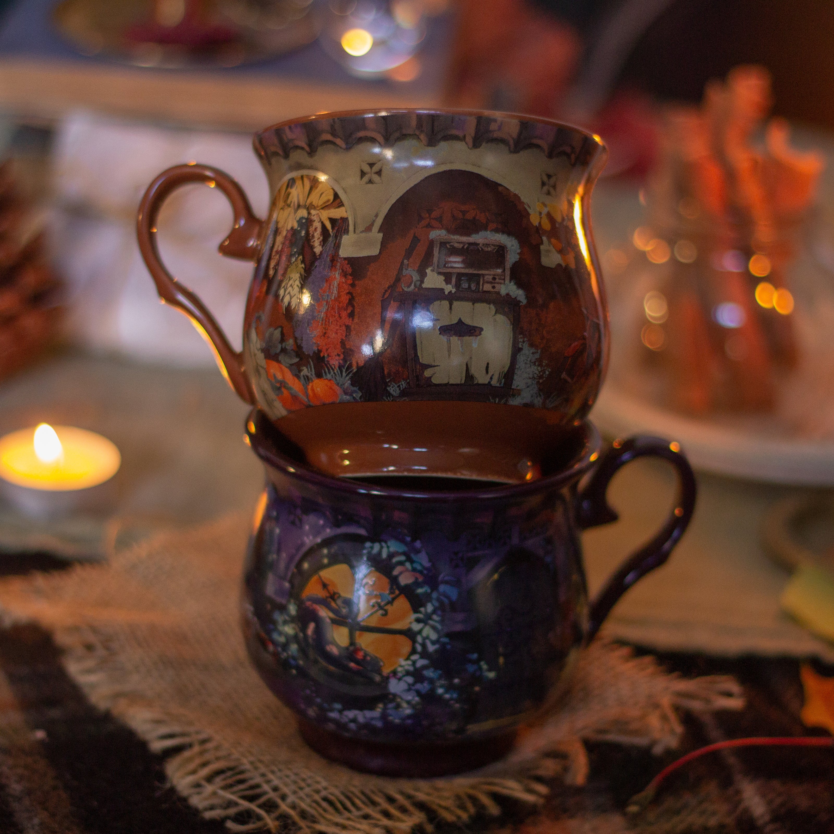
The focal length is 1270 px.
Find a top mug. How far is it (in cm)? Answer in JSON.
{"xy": [411, 287], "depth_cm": 29.5}
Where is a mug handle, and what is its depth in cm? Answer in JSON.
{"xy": [229, 249], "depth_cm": 33.0}
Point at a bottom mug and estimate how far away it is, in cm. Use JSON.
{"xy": [433, 598], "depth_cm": 31.4}
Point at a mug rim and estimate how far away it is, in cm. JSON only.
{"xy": [359, 487], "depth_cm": 30.4}
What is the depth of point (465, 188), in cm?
29.7
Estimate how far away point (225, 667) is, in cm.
38.3
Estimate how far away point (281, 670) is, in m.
0.328
